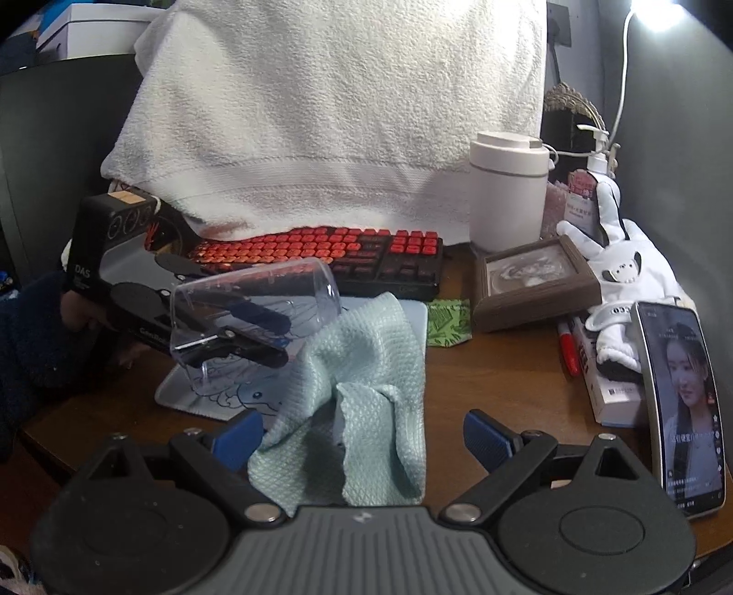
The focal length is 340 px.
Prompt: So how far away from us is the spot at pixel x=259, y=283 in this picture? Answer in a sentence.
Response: Its depth is about 224 mm.

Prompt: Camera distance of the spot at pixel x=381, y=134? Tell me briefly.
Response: Looks like 382 mm.

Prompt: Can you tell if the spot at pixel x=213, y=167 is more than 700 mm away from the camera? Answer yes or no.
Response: no

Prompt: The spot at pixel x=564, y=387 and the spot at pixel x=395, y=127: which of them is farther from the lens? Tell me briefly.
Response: the spot at pixel x=395, y=127

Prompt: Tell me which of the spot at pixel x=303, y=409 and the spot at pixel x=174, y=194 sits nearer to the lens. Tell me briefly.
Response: The spot at pixel x=303, y=409, it seems.

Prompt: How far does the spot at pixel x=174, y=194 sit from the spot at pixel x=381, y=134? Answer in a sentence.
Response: It's about 284 mm.

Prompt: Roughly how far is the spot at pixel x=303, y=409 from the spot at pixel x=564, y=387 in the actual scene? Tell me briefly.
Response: Estimated: 198 mm.

